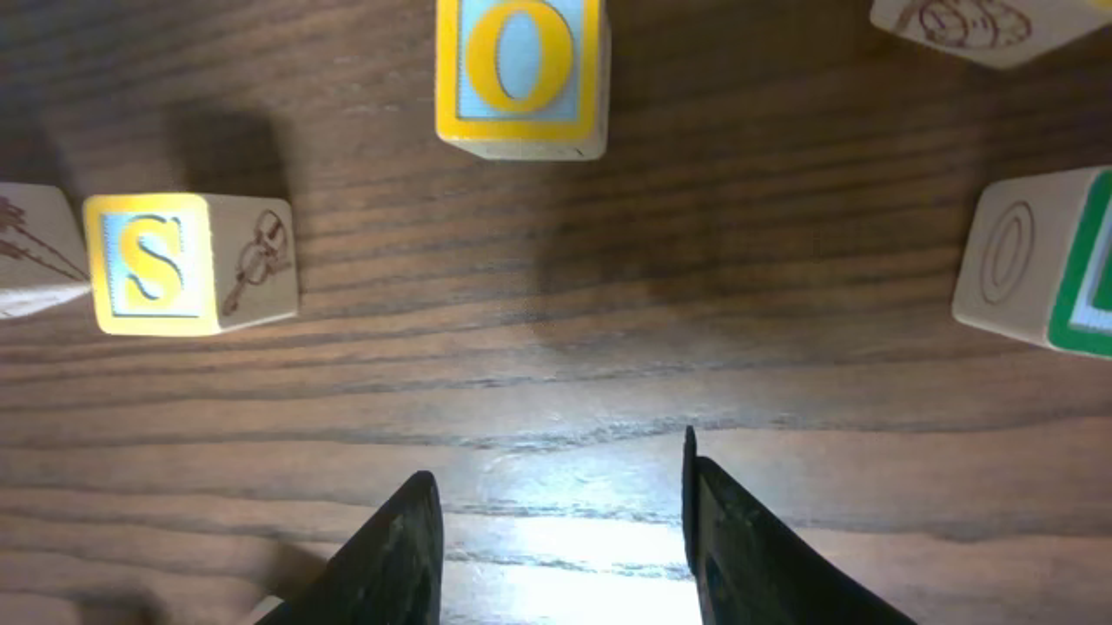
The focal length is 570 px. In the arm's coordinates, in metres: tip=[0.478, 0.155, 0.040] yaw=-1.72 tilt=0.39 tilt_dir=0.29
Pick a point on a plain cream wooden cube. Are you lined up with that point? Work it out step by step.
Plain cream wooden cube: at (44, 269)
Spot straight below the gripper: (582, 437)
Error right in the picture ≈ -0.138 m
Error up in the picture ≈ 0.040 m
Picture right, in the arm's axes = (cos(yaw), sin(yaw)) = (cos(-1.72), sin(-1.72)) = (-0.149, -0.989)
Picture up, in the arm's axes = (-sin(yaw), cos(yaw)) = (0.989, -0.149)
Move = error right · picture right + error up · picture up = -0.138 · (-0.149, -0.989) + 0.040 · (0.989, -0.149) = (0.060, 0.131) m
Target = tip + move = (0.478, 0.155) + (0.060, 0.131) = (0.538, 0.286) m
Length of the move = √(0.060² + 0.131²) = 0.144 m
Lined up (within 0.02 m)? 0.144 ≥ 0.02, so no
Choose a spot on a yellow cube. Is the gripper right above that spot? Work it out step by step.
Yellow cube: at (191, 252)
Spot straight below the gripper: (582, 437)
Error right in the picture ≈ -0.078 m
Error up in the picture ≈ 0.044 m
Picture right, in the arm's axes = (cos(yaw), sin(yaw)) = (cos(-1.72), sin(-1.72)) = (-0.149, -0.989)
Picture up, in the arm's axes = (-sin(yaw), cos(yaw)) = (0.989, -0.149)
Move = error right · picture right + error up · picture up = -0.078 · (-0.149, -0.989) + 0.044 · (0.989, -0.149) = (0.055, 0.071) m
Target = tip + move = (0.478, 0.155) + (0.055, 0.071) = (0.533, 0.226) m
Length of the move = √(0.055² + 0.071²) = 0.090 m
Lined up (within 0.02 m)? 0.090 ≥ 0.02, so no
